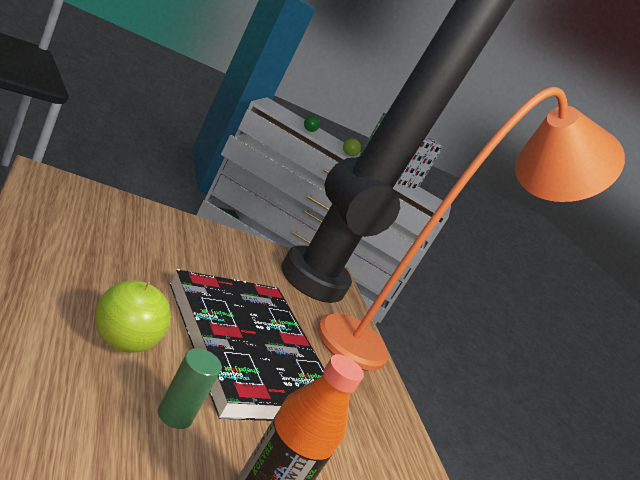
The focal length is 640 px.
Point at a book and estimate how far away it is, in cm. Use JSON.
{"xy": [246, 343], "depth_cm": 76.9}
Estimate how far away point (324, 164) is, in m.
2.494
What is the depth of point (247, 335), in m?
0.785
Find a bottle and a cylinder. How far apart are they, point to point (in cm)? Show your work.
Bottle: pixel (306, 426), depth ≈ 51.0 cm
Cylinder: pixel (189, 388), depth ≈ 61.0 cm
Gap across the image ≈ 11.3 cm
Depth gap = 61.0 - 51.0 = 10.0 cm
Total distance = sqrt(gap across the image^2 + depth gap^2) = sqrt(11.3^2 + 10.0^2) = 15.1 cm
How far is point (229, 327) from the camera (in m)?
0.781
